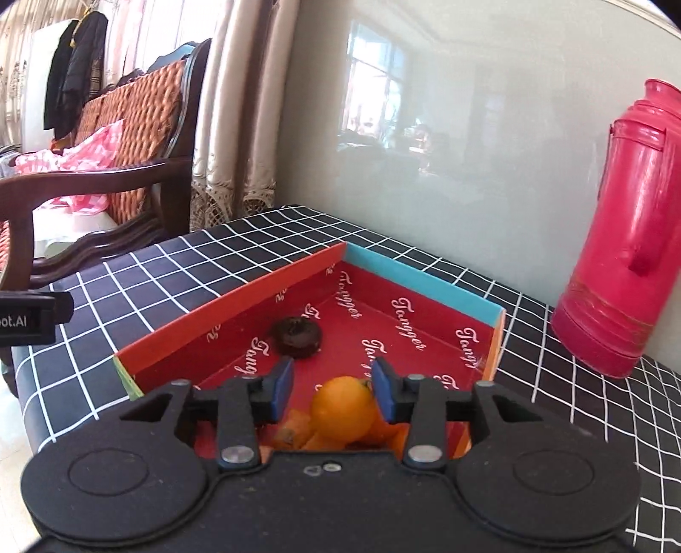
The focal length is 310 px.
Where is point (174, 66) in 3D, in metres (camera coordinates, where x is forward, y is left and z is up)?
(0.590, 0.408, 0.578)

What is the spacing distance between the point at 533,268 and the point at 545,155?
17.3 cm

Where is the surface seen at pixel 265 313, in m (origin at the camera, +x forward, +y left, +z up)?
(0.237, 0.051, -0.018)

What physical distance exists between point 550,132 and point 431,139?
19.5 centimetres

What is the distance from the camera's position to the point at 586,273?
28.0cm

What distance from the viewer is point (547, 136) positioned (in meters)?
0.34

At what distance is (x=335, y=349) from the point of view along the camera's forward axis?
0.833 feet

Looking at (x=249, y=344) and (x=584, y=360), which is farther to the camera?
(x=584, y=360)

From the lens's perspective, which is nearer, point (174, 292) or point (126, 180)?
point (174, 292)

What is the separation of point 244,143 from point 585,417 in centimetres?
66.2

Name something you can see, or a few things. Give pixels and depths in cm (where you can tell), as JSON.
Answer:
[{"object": "tall red thermos", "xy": [626, 238]}, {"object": "red box", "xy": [238, 306], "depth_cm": 20.8}, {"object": "orange", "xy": [343, 411]}, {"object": "dark round fruit", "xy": [297, 336], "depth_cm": 23.3}]

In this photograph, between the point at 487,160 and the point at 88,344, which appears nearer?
the point at 88,344

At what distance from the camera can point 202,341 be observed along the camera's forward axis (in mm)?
187

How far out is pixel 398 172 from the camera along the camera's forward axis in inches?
19.84

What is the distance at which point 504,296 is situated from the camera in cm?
38.8

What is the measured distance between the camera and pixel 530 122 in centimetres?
34.7

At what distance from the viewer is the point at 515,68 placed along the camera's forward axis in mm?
325

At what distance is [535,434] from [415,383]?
0.04 meters
